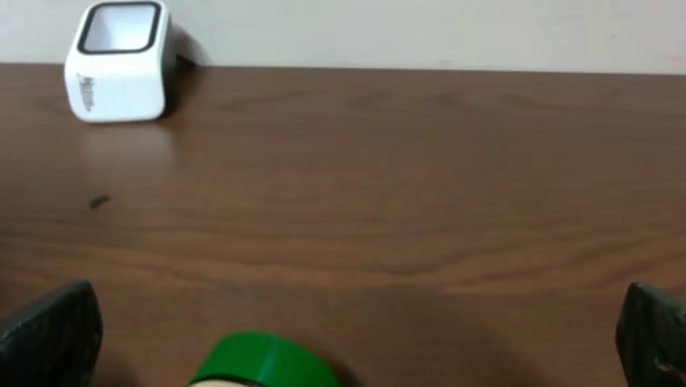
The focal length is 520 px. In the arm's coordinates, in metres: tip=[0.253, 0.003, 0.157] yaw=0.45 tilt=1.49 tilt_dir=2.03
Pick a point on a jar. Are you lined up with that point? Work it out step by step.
Jar: at (265, 386)
Spot straight below the gripper: below the picture
Error right in the picture ~ -0.037 m
Error up in the picture ~ 0.059 m
Picture right, in the arm's axes = (cos(yaw), sin(yaw)) = (cos(0.45), sin(0.45)) = (0.900, 0.435)
Picture up, in the arm's axes = (-sin(yaw), cos(yaw)) = (-0.435, 0.900)
Move = error right * picture right + error up * picture up = -0.037 * (0.900, 0.435) + 0.059 * (-0.435, 0.900) = (-0.059, 0.037) m
New position = tip + move = (0.253, 0.003) + (-0.059, 0.037) = (0.194, 0.040) m
Distance to move = sqrt((-0.059)**2 + 0.037**2) = 0.070 m
Lined up (within 0.02 m)? 0.070 >= 0.02, so no
